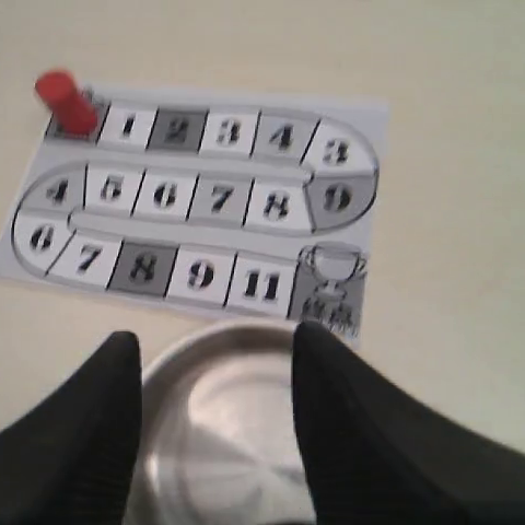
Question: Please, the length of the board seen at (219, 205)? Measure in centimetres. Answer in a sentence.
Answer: End to end, the board seen at (219, 205) spans about 29.5 cm.

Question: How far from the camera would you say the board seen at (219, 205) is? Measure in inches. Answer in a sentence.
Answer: In camera coordinates, the board seen at (219, 205) has a depth of 17.0 in.

